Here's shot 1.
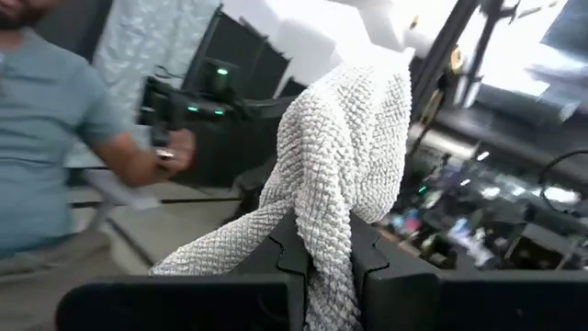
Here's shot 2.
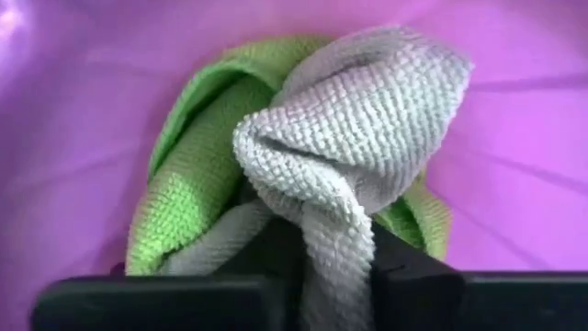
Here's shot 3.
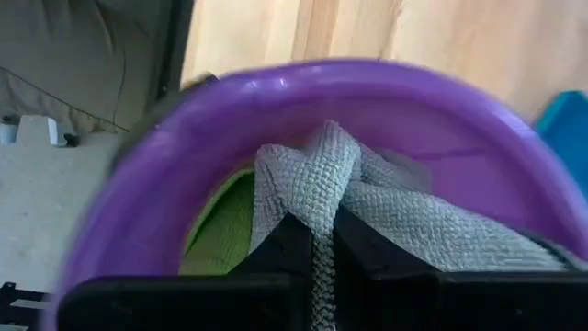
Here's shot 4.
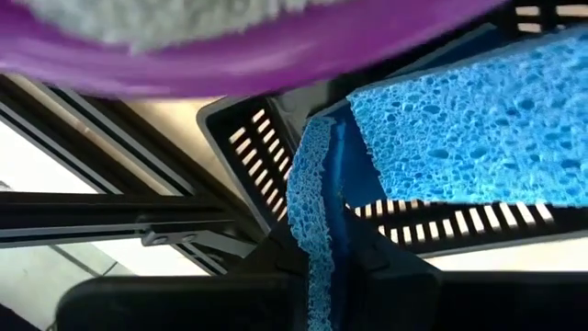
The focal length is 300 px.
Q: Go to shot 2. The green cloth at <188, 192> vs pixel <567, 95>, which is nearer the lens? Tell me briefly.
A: The green cloth at <188, 192>, by the look of it.
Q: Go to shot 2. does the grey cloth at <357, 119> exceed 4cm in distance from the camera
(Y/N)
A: Y
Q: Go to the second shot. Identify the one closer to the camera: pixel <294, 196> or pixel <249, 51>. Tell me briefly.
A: Should be pixel <294, 196>.
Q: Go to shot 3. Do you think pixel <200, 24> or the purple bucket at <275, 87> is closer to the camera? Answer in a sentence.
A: It's the purple bucket at <275, 87>.
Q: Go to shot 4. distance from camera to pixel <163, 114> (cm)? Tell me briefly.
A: Maybe 21cm.
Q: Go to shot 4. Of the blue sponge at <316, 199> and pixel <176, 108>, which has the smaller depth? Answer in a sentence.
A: Pretty sure it's the blue sponge at <316, 199>.
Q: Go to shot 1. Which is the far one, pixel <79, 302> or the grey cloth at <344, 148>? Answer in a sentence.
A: The grey cloth at <344, 148> is further away.
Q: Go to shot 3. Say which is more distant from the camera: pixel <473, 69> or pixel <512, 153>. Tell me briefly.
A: Looks like pixel <473, 69>.
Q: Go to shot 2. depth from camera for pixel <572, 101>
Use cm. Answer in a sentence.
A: I'd estimate 16cm.
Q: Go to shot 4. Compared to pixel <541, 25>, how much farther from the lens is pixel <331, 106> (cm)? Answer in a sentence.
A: The gap is 4cm.
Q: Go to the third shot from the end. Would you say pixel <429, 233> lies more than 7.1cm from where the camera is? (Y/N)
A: Y
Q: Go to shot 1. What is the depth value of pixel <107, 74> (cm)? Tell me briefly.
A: Around 209cm.
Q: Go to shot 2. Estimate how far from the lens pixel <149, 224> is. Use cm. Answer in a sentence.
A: The depth is 9cm.
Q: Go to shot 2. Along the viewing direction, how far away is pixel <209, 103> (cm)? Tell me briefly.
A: 11cm.
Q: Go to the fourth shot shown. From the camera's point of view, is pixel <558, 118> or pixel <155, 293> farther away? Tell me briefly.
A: Pixel <558, 118>.
